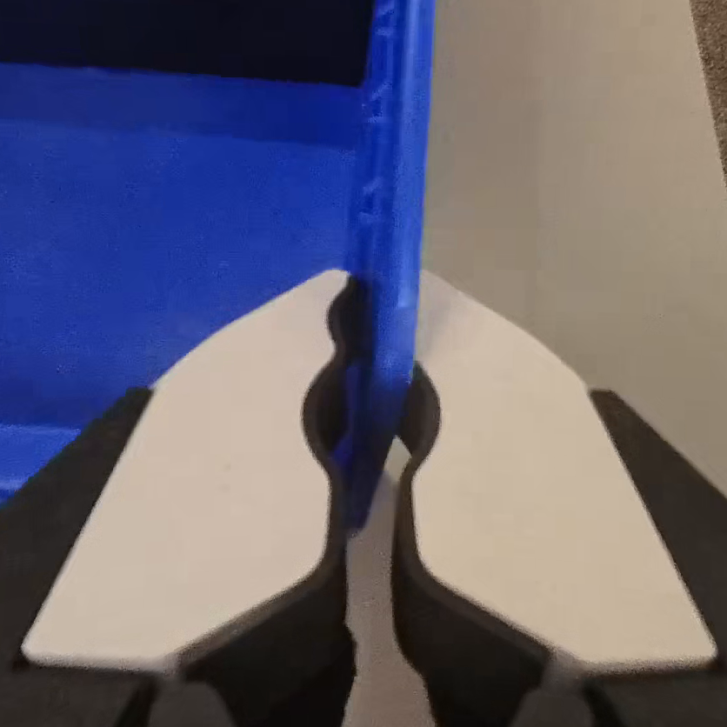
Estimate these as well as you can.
The camera sees pixel x=600, y=666 at a depth of 64 millimeters.
The camera sees pixel x=574, y=658 at a depth of 64 millimeters.
The camera sees pixel x=429, y=626 at a depth of 72 millimeters.
